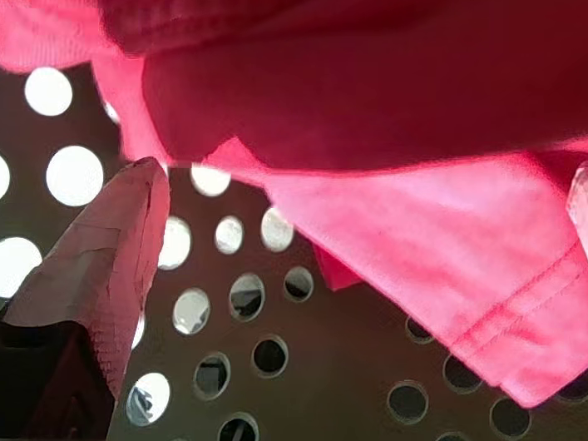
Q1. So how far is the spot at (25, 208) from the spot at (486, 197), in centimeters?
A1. 12.5

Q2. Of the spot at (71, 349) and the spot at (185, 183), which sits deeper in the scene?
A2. spot at (185, 183)

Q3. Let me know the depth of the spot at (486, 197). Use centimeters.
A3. 14.8

